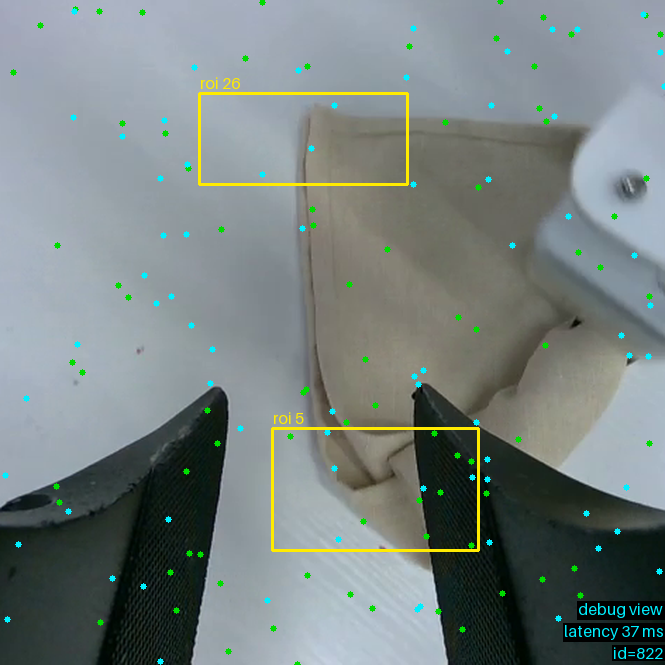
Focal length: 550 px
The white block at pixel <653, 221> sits 8.8 centimetres from the gripper's fingertips.
